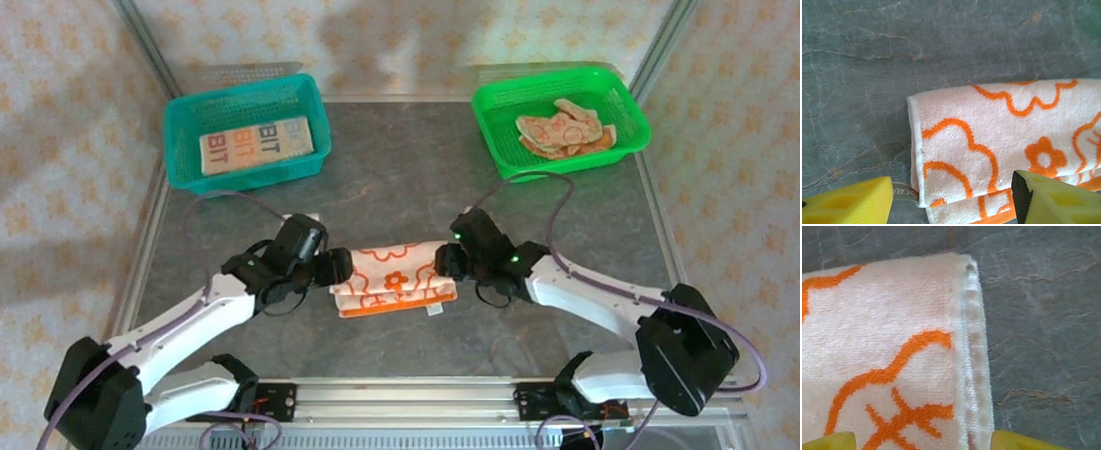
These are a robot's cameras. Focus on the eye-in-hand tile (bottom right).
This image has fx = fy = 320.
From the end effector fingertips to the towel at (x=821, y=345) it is 3.6 inches.
